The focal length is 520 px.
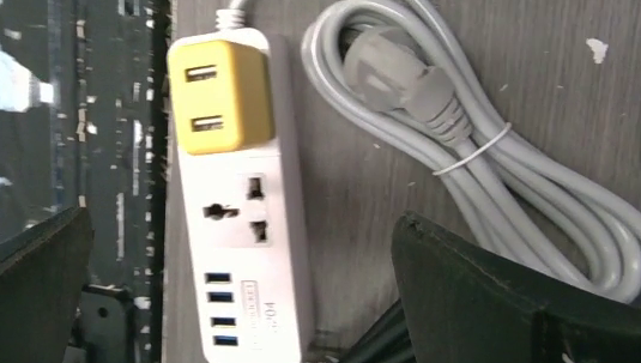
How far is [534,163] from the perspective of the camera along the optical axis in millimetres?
220

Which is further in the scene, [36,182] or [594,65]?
[36,182]

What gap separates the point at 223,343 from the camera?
24.6 centimetres

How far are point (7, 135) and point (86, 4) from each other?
0.091 m

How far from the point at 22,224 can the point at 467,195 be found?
245mm

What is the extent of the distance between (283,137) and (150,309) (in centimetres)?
13.3

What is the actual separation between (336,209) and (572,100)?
11.1 cm

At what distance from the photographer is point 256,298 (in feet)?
0.781

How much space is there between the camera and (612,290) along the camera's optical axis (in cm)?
22.4

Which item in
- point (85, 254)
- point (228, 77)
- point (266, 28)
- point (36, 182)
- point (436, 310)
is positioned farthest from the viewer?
point (36, 182)

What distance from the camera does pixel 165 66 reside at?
267mm

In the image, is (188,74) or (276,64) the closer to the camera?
(188,74)

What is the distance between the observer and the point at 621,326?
2.80 inches

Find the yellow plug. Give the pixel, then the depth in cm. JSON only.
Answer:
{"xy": [222, 97], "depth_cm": 17.7}

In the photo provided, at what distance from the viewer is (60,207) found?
28.3 centimetres

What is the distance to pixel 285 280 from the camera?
0.234 m

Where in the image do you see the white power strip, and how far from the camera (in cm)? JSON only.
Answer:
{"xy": [256, 271], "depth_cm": 23.6}

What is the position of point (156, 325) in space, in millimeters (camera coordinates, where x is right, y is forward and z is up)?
(-94, 290, -83)

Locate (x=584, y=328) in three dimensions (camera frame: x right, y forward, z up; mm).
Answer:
(32, 70, -18)
